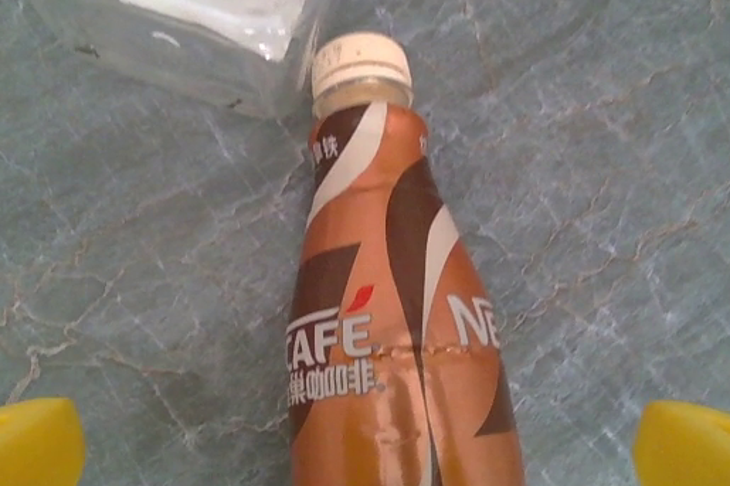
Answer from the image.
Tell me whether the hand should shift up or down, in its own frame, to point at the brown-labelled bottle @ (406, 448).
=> Down
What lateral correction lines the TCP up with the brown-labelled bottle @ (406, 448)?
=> Right: 1.1 cm
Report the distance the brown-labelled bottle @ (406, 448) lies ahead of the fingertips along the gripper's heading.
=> 1.8 cm
